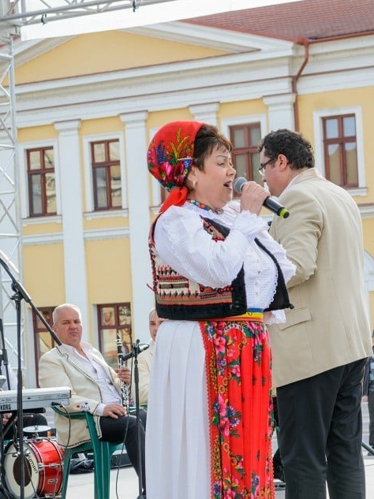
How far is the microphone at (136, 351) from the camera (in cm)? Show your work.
Opposite edges: (117, 346), (149, 346)
Real size parallel to the image plane ≈ 21.7 cm
Size in pixels = 149 - 117 = 32 px
Focal length ≈ 1230 px
Distance = focal length · real size / size in pixels = 1230 · 21.7 / 32 = 834.1 cm
